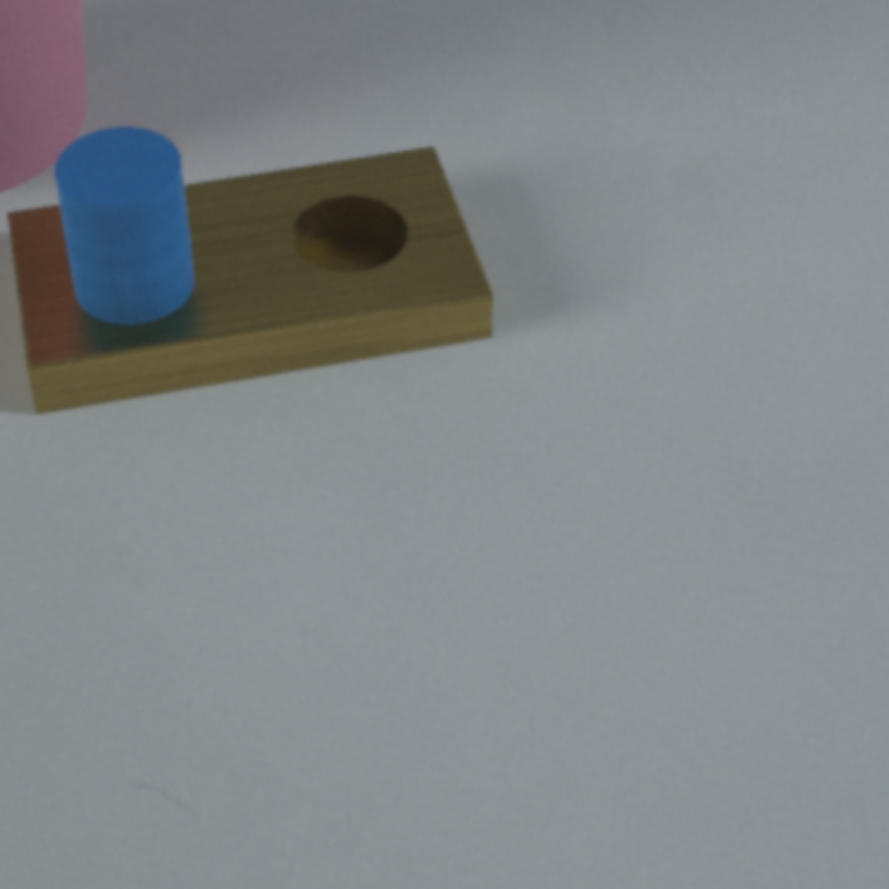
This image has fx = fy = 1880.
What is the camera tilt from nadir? 43 degrees
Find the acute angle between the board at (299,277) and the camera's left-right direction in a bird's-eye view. 14 degrees
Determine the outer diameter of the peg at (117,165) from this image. 1.8 centimeters
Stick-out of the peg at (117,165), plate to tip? 2.2 centimeters
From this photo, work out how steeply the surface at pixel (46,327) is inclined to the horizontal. 0 degrees
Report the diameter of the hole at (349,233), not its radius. 1.8 centimeters
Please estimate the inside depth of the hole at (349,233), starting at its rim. 0.7 centimeters
